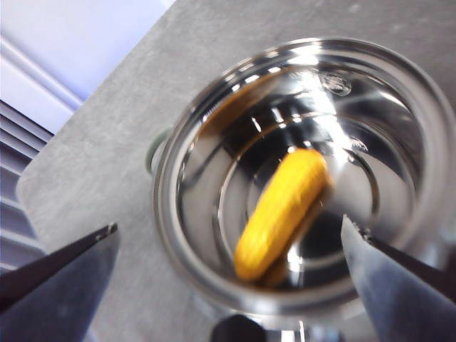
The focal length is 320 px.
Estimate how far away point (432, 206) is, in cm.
18.6
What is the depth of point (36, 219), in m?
0.57
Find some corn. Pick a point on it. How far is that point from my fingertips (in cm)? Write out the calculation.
Where the fingertips would meet: pixel (233, 231), depth: about 13.4 cm
Corn: pixel (281, 212), depth: about 27.8 cm
Ahead = object depth - fingertip depth = 27.8 - 13.4 = 14.4 cm
Right of the fingertips: about 4.2 cm
Down from the fingertips: about 1.1 cm
Distance = sqrt(ahead^2 + right^2 + down^2) = sqrt(14.4^2 + 4.2^2 + 1.1^2) = 15.0 cm
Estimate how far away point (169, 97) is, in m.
0.58
